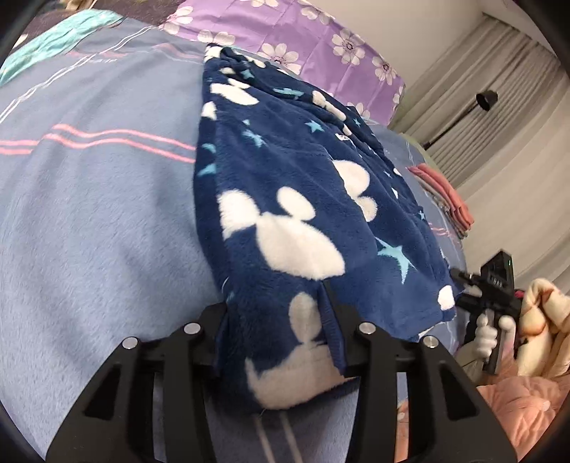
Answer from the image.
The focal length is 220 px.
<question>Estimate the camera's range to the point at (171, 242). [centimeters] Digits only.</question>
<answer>10.5</answer>
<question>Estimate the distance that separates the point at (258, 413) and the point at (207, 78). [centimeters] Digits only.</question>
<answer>30.9</answer>
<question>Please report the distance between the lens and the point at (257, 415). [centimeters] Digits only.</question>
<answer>8.0</answer>
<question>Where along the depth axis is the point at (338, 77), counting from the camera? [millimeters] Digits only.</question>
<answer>949</answer>
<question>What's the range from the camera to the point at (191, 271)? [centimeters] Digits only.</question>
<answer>10.3</answer>
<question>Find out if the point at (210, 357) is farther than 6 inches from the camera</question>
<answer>no</answer>
